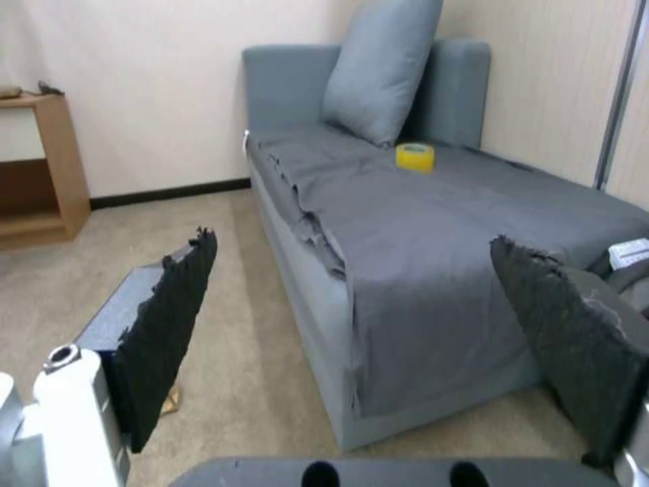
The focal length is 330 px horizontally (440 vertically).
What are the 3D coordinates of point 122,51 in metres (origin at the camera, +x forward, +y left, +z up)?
(1.566, 0.972, 0.695)

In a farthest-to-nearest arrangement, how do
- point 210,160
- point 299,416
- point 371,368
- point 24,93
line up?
point 210,160 → point 24,93 → point 299,416 → point 371,368

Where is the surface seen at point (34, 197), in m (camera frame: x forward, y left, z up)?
(1.500, 1.338, 0.164)

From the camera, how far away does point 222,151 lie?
1838mm

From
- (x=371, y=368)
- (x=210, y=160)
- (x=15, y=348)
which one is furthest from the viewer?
(x=210, y=160)

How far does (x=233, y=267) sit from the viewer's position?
4.091 feet

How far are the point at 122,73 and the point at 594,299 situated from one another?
1.947 meters

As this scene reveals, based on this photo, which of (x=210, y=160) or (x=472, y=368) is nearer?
(x=472, y=368)

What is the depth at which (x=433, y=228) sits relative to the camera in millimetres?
669

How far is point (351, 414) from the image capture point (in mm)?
635

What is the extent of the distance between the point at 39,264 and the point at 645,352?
1676 mm

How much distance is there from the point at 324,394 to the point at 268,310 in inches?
14.72

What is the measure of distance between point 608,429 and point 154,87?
1929 millimetres

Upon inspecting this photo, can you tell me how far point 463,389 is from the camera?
2.255ft

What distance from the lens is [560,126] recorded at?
0.939m

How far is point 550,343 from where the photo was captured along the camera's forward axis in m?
0.094

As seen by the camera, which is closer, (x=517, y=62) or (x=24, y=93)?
(x=517, y=62)

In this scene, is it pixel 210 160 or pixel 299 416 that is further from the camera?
pixel 210 160

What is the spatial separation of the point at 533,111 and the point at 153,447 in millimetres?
1238

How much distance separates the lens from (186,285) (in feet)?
0.312

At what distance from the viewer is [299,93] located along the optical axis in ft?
5.606

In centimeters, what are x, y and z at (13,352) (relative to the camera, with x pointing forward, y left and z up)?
(89.6, 85.4, -22.1)

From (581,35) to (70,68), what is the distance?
198.8 cm
